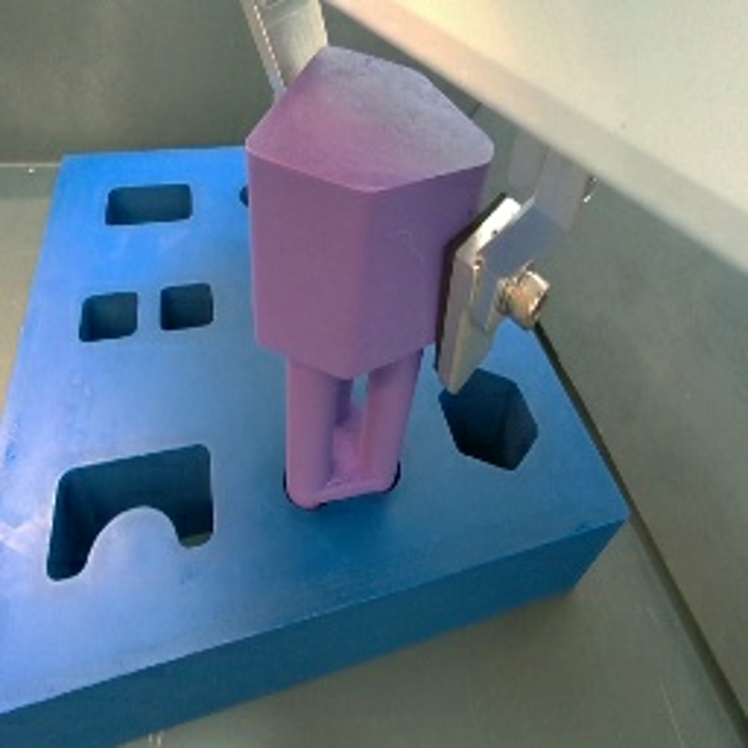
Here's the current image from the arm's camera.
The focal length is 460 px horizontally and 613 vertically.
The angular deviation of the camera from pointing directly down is 41°.
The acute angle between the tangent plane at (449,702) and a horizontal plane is 0°.
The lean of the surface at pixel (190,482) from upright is 6°.
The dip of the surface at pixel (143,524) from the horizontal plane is 3°.
